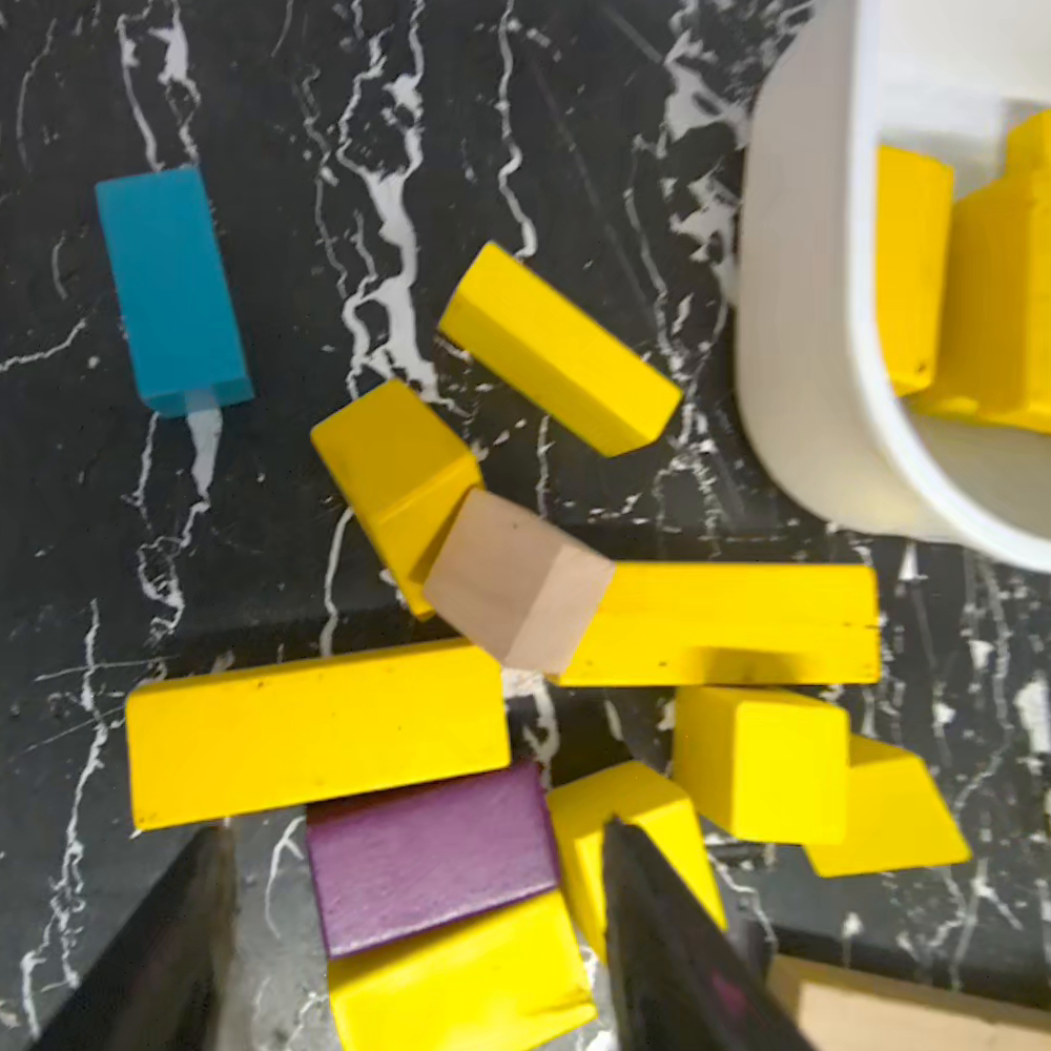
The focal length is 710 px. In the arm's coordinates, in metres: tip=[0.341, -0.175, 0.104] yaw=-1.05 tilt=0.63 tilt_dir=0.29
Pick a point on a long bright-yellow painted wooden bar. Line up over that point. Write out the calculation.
Long bright-yellow painted wooden bar: at (316, 728)
Going straight down, the gripper lands at: (372, 736)
Gap right in the picture ≈ -0.013 m
Gap up in the picture ≈ 0.002 m
Picture right, in the arm's axes = (cos(yaw), sin(yaw)) = (cos(-1.05), sin(-1.05)) = (0.498, -0.867)
Picture up, in the arm's axes = (-sin(yaw), cos(yaw)) = (0.867, 0.498)
Move = gap right · picture right + gap up · picture up = -0.013 · (0.498, -0.867) + 0.002 · (0.867, 0.498) = (-0.005, 0.012) m
New position = tip + move = (0.341, -0.175) + (-0.005, 0.012) = (0.336, -0.163) m
Distance to move = √((-0.005)² + 0.012²) = 0.013 m
Lined up already (within 0.02 m)? 0.013 < 0.02, so yes
